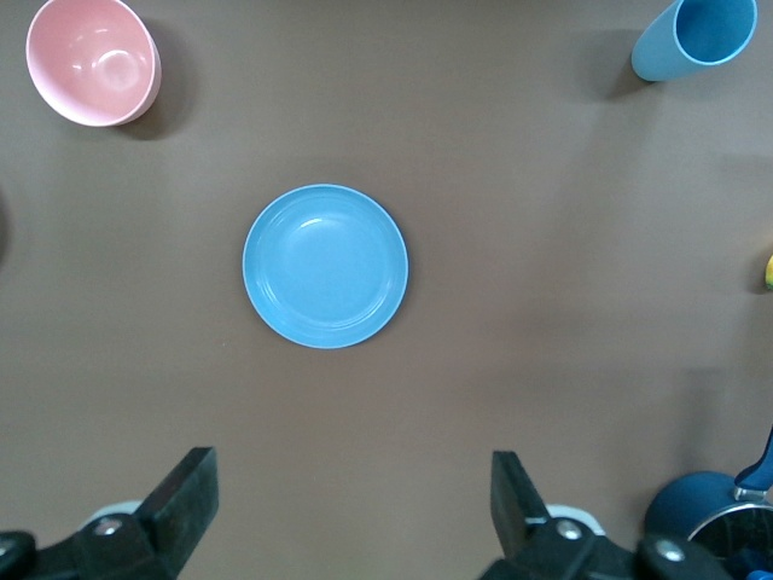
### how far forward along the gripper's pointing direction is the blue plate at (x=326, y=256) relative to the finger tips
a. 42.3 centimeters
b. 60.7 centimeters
a. 42.3 centimeters

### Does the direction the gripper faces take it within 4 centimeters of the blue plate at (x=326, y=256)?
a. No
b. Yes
a. No

